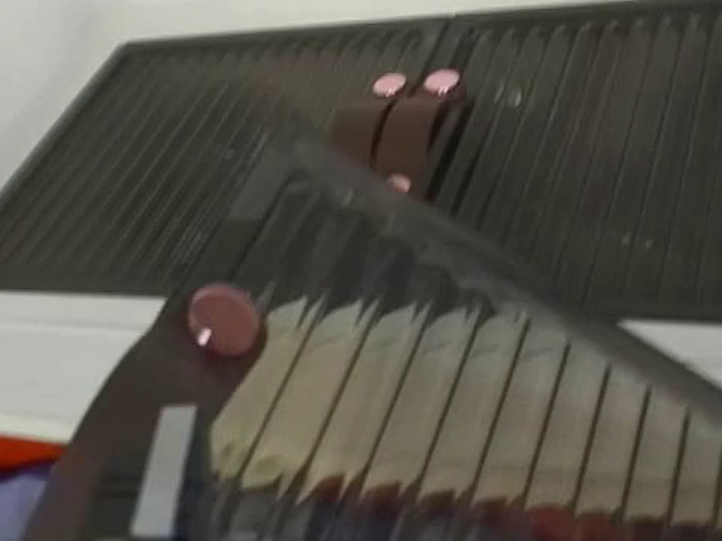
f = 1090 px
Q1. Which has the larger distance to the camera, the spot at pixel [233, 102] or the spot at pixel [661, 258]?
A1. The spot at pixel [233, 102].

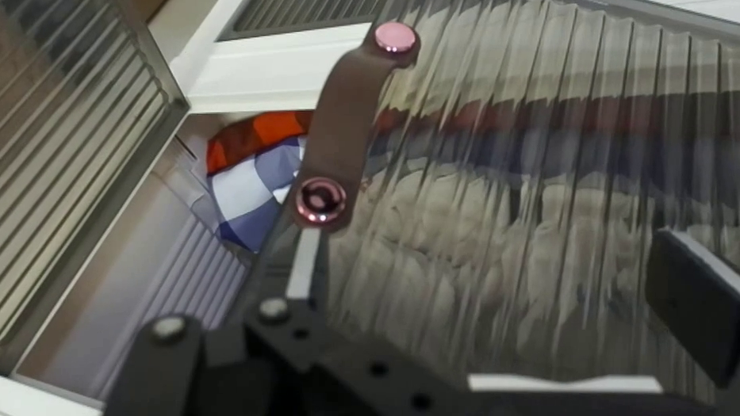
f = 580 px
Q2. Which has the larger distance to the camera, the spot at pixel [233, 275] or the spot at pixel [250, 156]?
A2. The spot at pixel [233, 275].

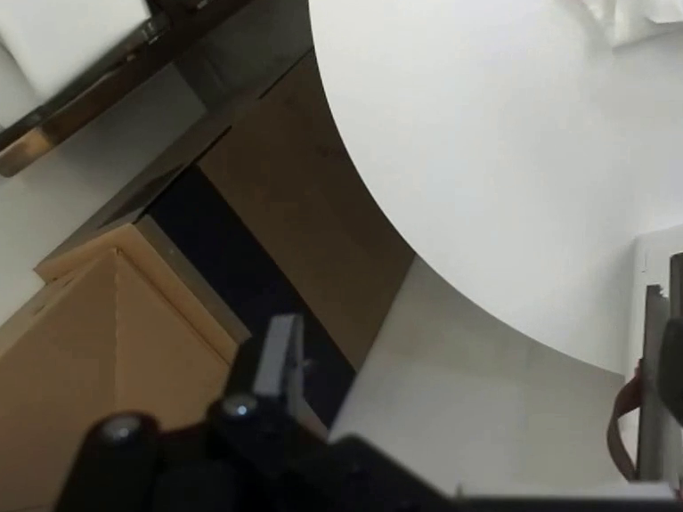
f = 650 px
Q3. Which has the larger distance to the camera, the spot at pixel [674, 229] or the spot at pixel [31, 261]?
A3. The spot at pixel [31, 261].

